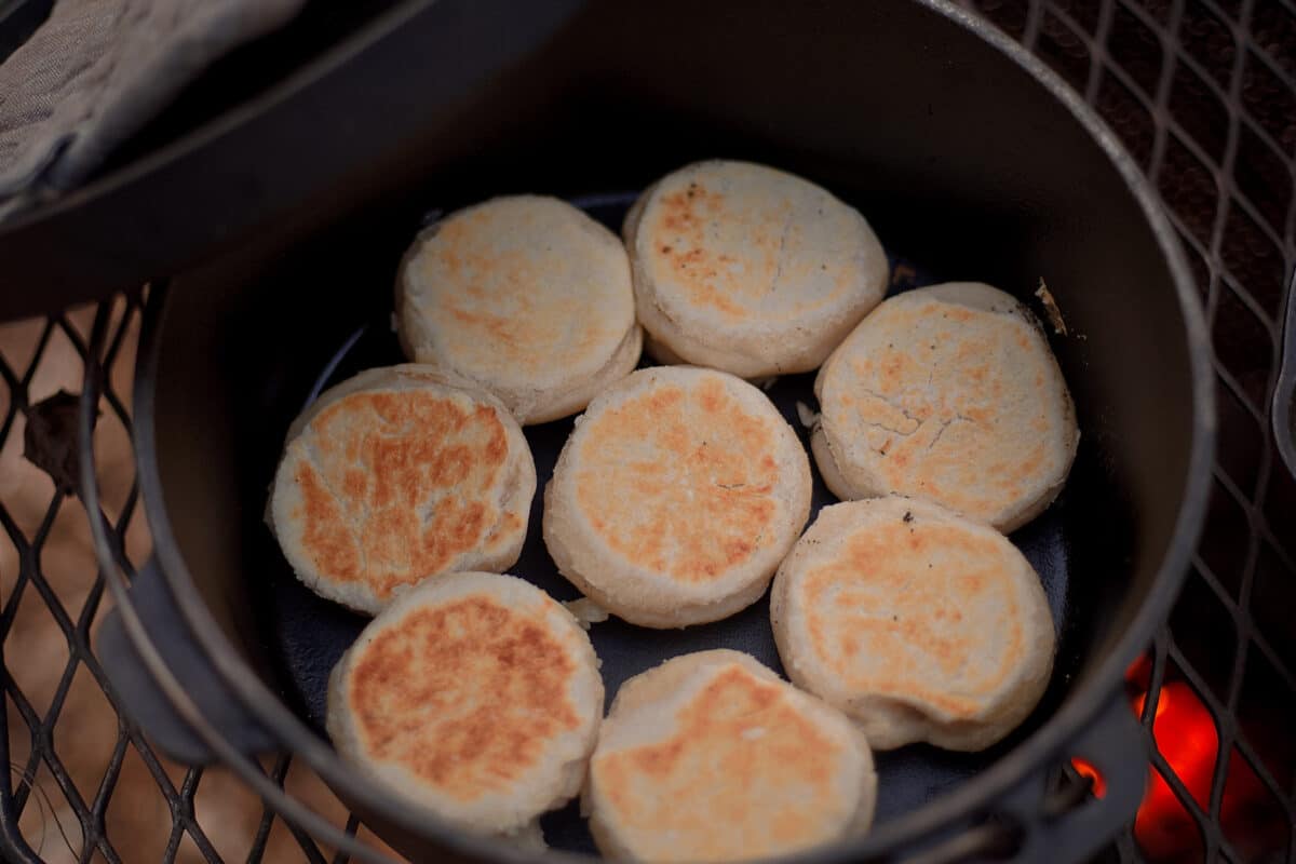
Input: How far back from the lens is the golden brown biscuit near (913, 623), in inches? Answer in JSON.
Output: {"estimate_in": 17.9}
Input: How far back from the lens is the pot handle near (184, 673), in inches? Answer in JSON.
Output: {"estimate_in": 15.3}
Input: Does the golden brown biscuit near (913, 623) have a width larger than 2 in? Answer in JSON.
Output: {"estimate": true}
